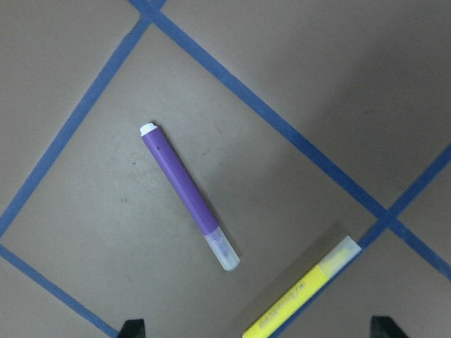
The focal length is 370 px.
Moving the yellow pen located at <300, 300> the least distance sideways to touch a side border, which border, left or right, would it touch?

Right.

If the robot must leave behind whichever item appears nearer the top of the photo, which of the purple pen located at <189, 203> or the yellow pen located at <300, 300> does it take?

The yellow pen.

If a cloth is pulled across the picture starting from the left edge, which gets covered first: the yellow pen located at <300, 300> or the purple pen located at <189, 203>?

The purple pen.

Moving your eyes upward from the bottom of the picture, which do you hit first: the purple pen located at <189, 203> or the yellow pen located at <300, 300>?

The yellow pen.

